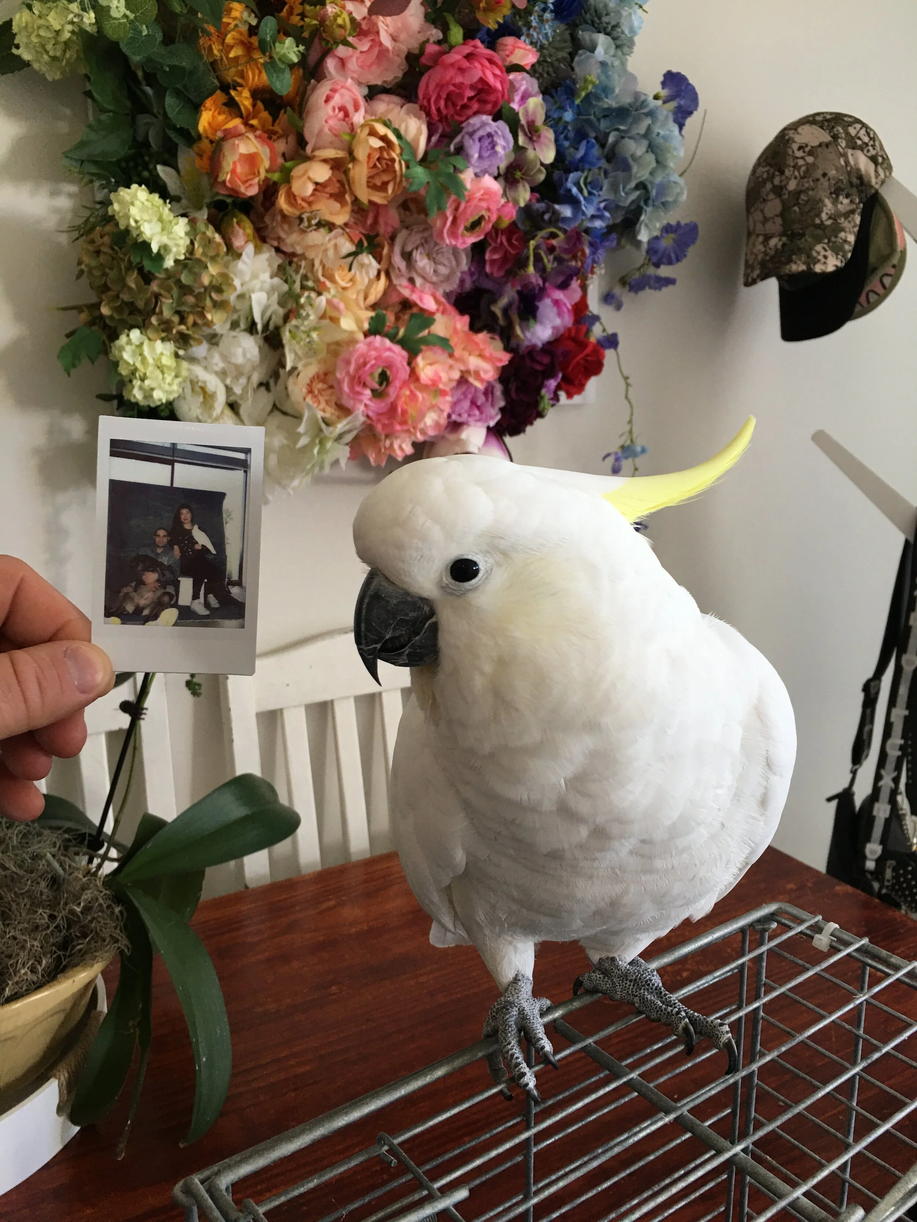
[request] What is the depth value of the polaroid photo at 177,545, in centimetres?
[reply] That's 41.0 cm.
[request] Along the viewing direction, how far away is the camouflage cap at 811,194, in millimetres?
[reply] About 826 mm from the camera.
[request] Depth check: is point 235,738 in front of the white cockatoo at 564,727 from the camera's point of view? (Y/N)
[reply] N.
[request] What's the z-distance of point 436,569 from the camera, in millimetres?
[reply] Close to 376 mm.
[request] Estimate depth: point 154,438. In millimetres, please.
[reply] The depth is 397 mm.
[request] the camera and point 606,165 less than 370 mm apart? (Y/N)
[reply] N.
